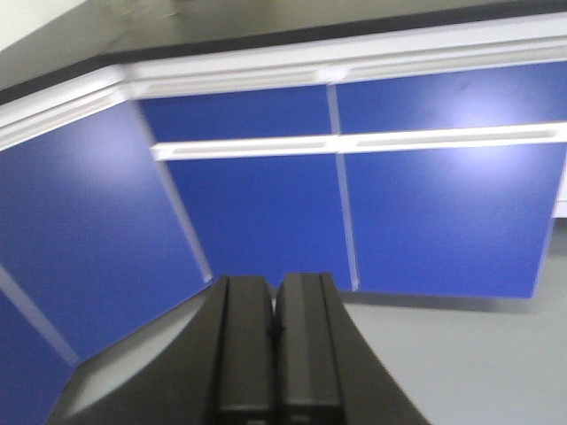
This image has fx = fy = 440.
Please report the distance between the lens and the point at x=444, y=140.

Approximately 78.8 centimeters

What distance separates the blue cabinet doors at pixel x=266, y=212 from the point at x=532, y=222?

Approximately 53.9 centimeters

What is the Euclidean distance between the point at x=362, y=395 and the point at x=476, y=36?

Approximately 70.6 centimeters

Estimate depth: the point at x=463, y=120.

Approximately 75.8 centimeters

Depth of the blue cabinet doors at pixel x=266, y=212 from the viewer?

Approximately 99.5 centimeters

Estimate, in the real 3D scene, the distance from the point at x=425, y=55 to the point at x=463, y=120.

Approximately 14.3 centimeters

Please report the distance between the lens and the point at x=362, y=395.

Approximately 7.2 centimeters

